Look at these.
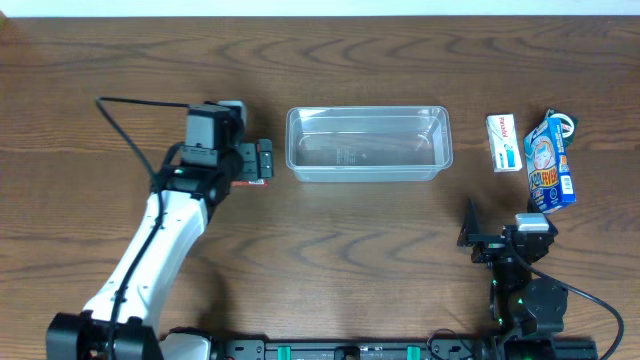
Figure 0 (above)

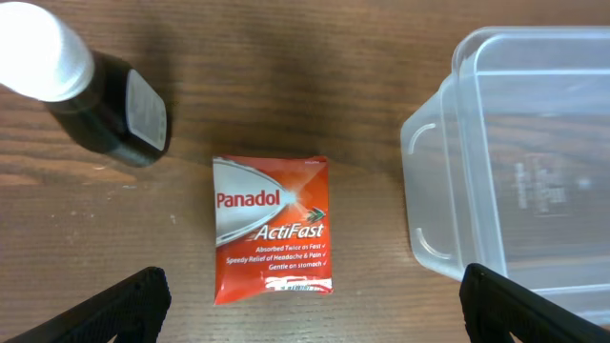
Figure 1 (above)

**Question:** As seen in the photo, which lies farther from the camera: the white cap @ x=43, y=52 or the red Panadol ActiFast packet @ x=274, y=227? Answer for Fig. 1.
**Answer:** the red Panadol ActiFast packet

